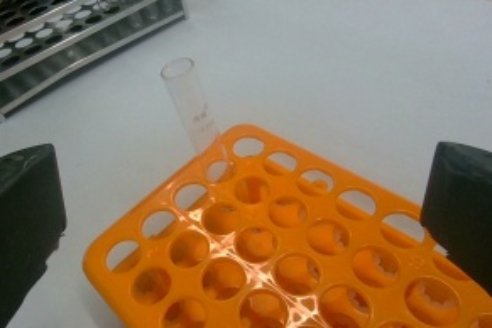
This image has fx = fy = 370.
- The test tube at <180, 76>: how wide? Use centimeters. Format: JSON
- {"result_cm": 1.2}
- Measure how far the metal rack at <88, 10> and the test tube at <180, 76> are from each other. Use centimeters. Format: JSON
- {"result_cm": 29.1}
- farther from camera: the metal rack or the test tube at <180, 76>? Format: JSON
- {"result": "metal rack"}
